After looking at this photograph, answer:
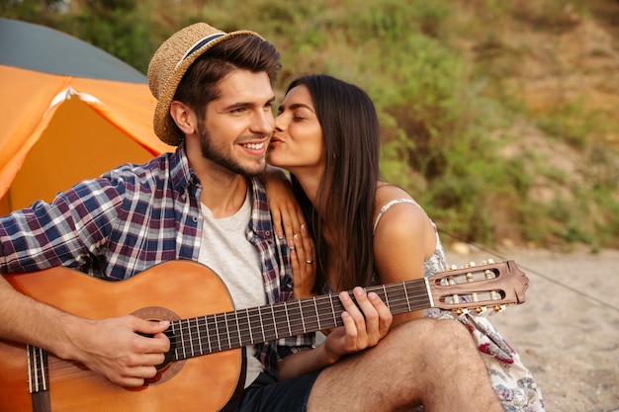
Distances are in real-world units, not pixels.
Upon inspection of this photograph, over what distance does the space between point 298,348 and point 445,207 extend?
5.12 m

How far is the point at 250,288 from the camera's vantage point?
2.27 m

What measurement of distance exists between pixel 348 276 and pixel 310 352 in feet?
0.99

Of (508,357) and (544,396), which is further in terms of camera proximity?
(544,396)

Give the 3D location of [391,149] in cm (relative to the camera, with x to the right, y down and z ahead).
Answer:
(97, -67, 720)

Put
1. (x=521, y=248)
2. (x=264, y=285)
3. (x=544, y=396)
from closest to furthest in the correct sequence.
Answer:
(x=264, y=285) → (x=544, y=396) → (x=521, y=248)

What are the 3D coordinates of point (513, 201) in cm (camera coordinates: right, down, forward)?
(254, -6, 756)

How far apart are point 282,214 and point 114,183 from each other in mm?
645

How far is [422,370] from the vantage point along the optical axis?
5.67 feet

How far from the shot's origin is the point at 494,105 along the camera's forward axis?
9.12m

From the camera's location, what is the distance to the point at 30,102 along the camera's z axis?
317 cm

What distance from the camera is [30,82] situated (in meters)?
3.30

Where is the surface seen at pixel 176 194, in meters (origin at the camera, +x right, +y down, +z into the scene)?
(-0.50, -0.04, 2.27)

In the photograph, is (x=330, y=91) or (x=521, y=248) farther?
(x=521, y=248)

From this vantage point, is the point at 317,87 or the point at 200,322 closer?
the point at 200,322

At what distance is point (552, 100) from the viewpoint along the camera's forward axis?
1019 centimetres

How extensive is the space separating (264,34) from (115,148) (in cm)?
553

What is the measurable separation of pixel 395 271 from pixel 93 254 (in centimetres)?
104

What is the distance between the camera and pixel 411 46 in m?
8.64

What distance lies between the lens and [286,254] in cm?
239

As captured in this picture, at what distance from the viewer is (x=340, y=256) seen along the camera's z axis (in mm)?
2240

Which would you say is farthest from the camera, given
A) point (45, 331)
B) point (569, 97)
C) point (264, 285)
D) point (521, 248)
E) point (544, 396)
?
point (569, 97)

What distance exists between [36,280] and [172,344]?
1.68 feet
